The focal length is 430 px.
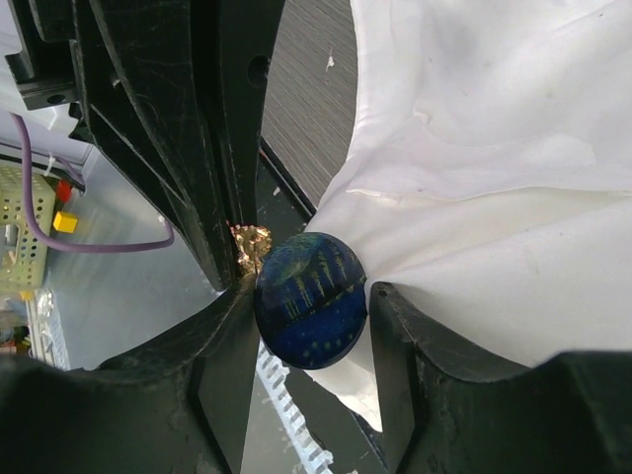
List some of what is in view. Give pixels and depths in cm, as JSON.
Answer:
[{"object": "brooch", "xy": [311, 299], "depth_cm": 12.9}, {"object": "shirt", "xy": [543, 247], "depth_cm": 13.8}]

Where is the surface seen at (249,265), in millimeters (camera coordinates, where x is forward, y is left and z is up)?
(156, 24, -10)

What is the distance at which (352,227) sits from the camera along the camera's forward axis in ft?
0.504

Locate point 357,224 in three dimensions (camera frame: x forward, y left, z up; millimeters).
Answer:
(154, -15, 4)

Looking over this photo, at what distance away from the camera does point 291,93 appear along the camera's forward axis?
0.420 m

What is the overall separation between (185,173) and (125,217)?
1.734ft

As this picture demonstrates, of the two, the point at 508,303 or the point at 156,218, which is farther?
the point at 156,218

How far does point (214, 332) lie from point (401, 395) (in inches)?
1.63

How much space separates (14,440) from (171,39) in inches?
3.89

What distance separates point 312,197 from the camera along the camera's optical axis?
0.380m

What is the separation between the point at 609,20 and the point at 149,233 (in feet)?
1.683

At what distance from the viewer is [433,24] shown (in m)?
0.296

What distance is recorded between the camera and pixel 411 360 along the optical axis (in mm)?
80

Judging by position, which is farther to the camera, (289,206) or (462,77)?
(289,206)

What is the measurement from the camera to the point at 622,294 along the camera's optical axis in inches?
5.18

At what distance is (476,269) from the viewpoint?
5.44 inches

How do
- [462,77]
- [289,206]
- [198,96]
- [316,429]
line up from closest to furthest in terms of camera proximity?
1. [198,96]
2. [462,77]
3. [316,429]
4. [289,206]

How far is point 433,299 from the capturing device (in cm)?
14.0
